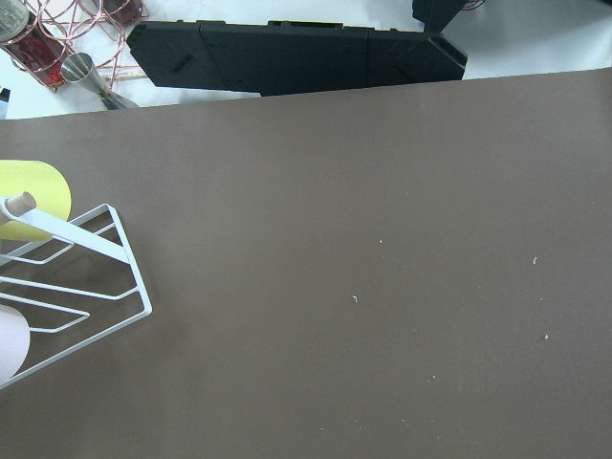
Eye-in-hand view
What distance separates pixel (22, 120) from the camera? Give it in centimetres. 54.4 cm.
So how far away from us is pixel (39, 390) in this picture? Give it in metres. 0.451 m.
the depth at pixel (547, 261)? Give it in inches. 16.8 in.
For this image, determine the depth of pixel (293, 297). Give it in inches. 17.6 in.
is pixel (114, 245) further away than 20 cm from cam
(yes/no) Yes.
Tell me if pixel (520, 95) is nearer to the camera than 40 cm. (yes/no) No.
